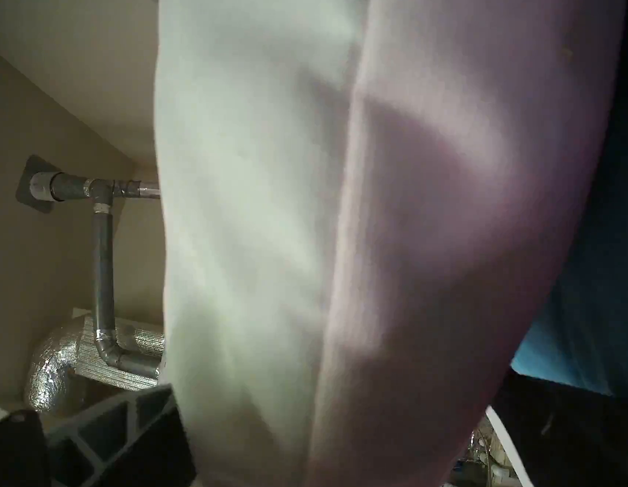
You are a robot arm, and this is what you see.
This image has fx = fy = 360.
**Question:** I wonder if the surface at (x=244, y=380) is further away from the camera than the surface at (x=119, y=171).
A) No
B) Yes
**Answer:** A

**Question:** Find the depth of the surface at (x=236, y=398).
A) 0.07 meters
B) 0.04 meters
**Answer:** A

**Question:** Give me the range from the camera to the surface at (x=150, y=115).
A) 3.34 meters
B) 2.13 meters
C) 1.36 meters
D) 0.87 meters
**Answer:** B

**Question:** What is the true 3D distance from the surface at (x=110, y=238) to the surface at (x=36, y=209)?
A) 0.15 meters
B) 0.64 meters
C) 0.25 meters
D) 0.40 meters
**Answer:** B

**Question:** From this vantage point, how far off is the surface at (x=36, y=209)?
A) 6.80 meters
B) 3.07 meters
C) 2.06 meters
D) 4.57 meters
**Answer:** C

